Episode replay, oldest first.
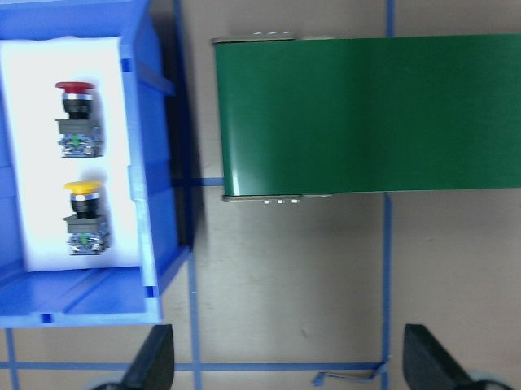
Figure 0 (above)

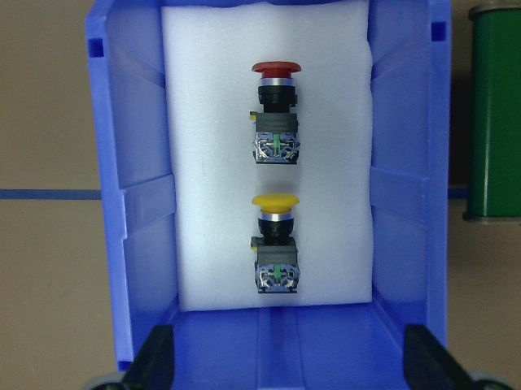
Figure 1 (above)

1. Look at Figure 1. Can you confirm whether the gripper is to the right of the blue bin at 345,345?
no
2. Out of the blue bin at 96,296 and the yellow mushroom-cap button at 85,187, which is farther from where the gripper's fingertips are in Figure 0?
the yellow mushroom-cap button
